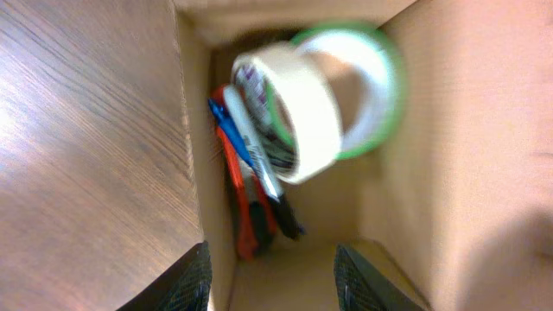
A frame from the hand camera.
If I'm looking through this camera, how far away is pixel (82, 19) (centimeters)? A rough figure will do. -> around 22 centimeters
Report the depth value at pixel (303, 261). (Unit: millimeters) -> around 249 millimeters
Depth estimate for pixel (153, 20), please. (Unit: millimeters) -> around 224 millimeters
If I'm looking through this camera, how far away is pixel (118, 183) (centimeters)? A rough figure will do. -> around 25 centimeters
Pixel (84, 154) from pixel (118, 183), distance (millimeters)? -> around 38 millimeters
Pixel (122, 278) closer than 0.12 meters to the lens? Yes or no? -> no
